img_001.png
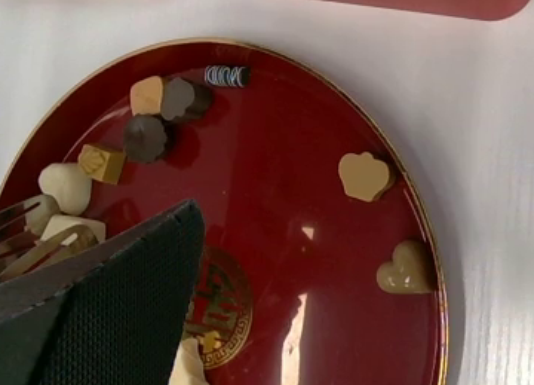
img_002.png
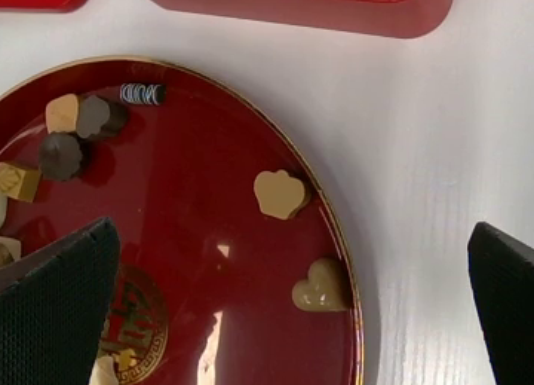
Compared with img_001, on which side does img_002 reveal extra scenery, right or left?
right

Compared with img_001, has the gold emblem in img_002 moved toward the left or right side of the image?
left

